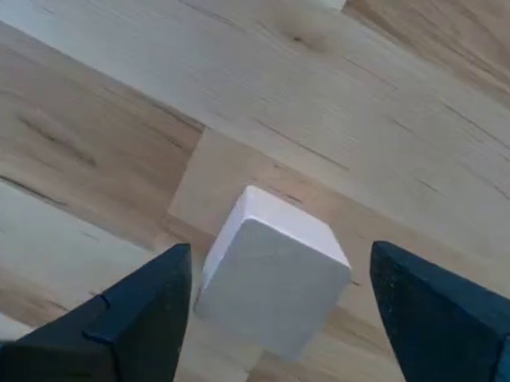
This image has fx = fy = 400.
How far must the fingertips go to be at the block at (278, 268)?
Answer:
13 millimetres, roughly.
